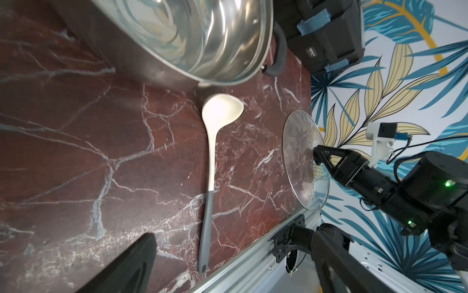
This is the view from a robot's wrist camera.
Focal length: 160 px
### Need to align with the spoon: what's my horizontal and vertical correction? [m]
0.018 m to the left / 0.014 m up

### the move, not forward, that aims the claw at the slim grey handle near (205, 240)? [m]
0.048 m to the left / 0.172 m down

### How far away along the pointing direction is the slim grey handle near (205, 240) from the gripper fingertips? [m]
0.119 m

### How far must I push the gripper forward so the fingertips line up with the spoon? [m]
0.216 m

